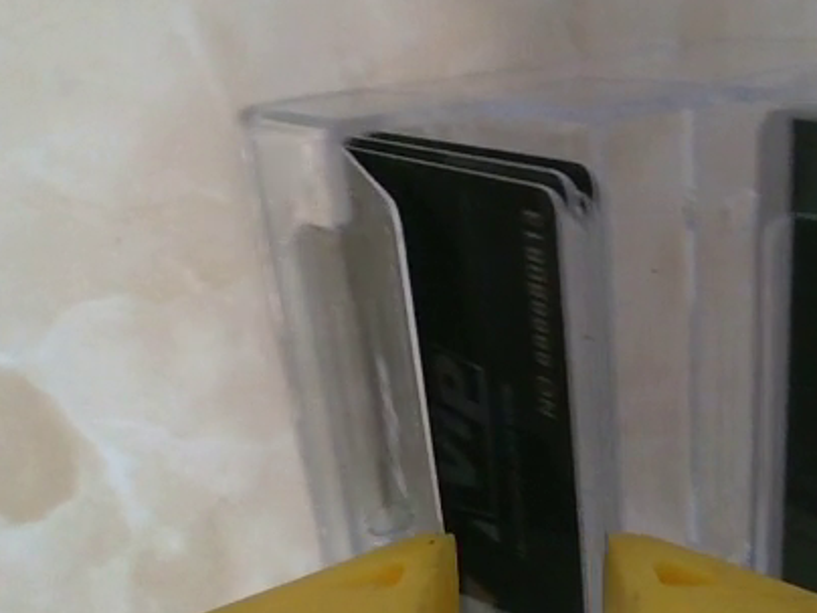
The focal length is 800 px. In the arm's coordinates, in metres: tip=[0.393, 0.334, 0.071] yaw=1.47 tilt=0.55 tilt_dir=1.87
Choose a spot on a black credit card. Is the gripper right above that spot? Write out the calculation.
Black credit card: at (518, 387)
Spot straight below the gripper: (472, 508)
Error right in the image ≈ 0.003 m
Error up in the image ≈ 0.020 m
Image right, in the arm's axes = (cos(yaw), sin(yaw)) = (cos(1.47), sin(1.47)) = (0.101, 0.995)
Image up, in the arm's axes = (-sin(yaw), cos(yaw)) = (-0.995, 0.101)
Move = error right · image right + error up · image up = 0.003 · (0.101, 0.995) + 0.020 · (-0.995, 0.101) = (-0.020, 0.005) m
New position = tip + move = (0.393, 0.334) + (-0.020, 0.005) = (0.373, 0.339) m
Distance to move = √((-0.020)² + 0.005²) = 0.021 m
Lined up (within 0.02 m)? 0.021 ≥ 0.02, so no
